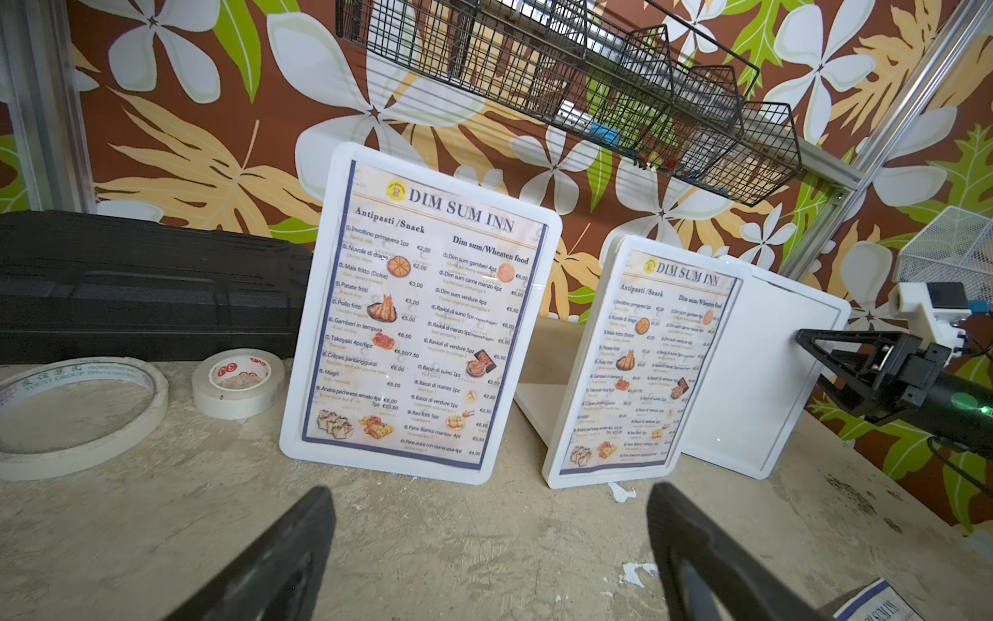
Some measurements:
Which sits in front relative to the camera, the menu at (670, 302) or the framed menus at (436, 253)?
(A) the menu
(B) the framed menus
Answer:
B
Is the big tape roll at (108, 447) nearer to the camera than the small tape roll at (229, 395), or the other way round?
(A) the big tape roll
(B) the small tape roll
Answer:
A
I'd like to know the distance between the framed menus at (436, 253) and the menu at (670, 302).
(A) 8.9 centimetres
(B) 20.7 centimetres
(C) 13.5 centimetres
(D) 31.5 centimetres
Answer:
B
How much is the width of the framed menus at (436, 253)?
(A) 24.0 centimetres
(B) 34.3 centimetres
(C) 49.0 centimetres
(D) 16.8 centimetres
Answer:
D
